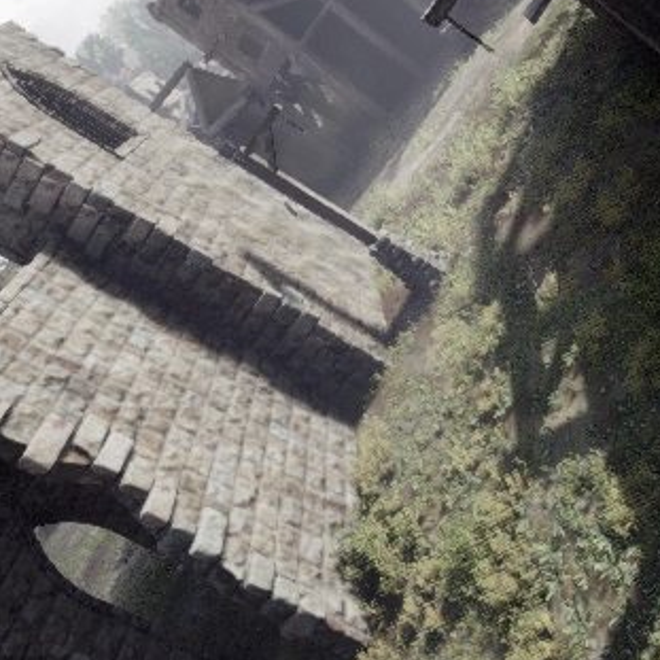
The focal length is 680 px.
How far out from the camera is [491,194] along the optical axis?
1555 centimetres

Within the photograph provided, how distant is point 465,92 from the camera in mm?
20038

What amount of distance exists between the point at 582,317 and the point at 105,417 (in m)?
7.19

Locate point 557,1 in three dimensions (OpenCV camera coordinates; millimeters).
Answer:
(6349, -9160, 17301)

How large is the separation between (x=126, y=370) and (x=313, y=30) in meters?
19.0

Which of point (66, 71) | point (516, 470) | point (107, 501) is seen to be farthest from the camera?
point (66, 71)

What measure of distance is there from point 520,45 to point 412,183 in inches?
200

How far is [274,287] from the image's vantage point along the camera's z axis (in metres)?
14.1

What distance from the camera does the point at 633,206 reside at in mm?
10100

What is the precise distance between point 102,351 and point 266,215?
21.0ft

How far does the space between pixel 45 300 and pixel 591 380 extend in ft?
28.6

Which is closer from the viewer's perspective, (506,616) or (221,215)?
(506,616)

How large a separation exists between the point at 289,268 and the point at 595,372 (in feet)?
25.5

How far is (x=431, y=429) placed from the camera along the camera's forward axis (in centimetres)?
1227

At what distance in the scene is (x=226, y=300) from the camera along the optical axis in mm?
13763

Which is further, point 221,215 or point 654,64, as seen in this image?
point 221,215

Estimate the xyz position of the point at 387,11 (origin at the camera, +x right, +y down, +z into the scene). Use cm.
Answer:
(243, -1358, 2693)

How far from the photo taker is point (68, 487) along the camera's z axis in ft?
44.6

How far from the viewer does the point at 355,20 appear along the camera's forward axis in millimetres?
25191

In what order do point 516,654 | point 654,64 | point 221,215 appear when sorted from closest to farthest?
point 516,654 < point 654,64 < point 221,215

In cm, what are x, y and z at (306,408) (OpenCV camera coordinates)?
(-42, 142, 1393)

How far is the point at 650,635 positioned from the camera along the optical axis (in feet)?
22.3

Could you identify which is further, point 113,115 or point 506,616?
point 113,115
